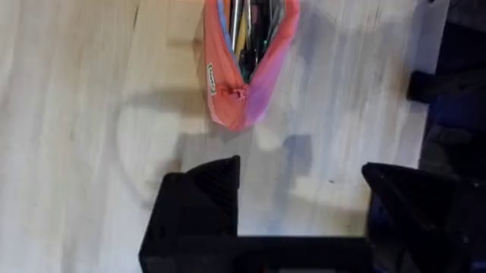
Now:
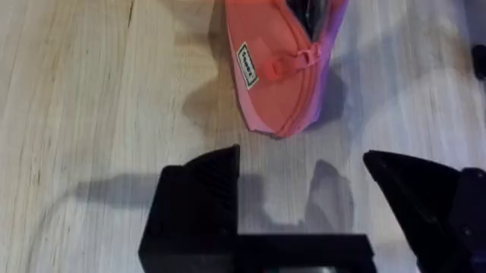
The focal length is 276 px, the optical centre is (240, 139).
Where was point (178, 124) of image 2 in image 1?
[163, 109]
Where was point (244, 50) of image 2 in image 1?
[211, 68]
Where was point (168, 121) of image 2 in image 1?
[156, 106]
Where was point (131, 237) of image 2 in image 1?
[127, 178]
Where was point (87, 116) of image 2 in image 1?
[102, 96]
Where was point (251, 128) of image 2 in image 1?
[213, 120]
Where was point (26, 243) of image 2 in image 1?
[65, 172]
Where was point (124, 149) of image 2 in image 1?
[125, 122]
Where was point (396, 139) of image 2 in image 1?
[321, 139]
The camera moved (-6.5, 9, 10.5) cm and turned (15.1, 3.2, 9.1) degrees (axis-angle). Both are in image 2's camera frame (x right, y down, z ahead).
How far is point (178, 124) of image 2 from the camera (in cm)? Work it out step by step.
In image 1: (163, 109)
Lens distortion: small
Without the rotation = (163, 109) rotated by (-15.1, -3.2, -9.1) degrees = (147, 196)
Disparity in y = 196 - 124 = 72 px
Pixels from centre = 196 - 139 = 57 px
Depth = (focal length × move down - pixels from centre × move ahead) / disparity = (276 × 9 - 57 × 10.5) / 72 = (2484 - 598.5) / 72 = 1885.5 / 72 = 26.2 cm
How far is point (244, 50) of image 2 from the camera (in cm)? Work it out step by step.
In image 1: (211, 68)
Lens distortion: small
Without the rotation = (211, 68) rotated by (-15.1, -3.2, -9.1) degrees = (191, 148)
Disparity in y = 148 - 50 = 98 px
Pixels from centre = 148 - 139 = 9 px
Depth = (focal length × move down - pixels from centre × move ahead) / disparity = (276 × 9 - 9 × 10.5) / 98 = (2484 - 94.5) / 98 = 2389.5 / 98 = 24.4 cm
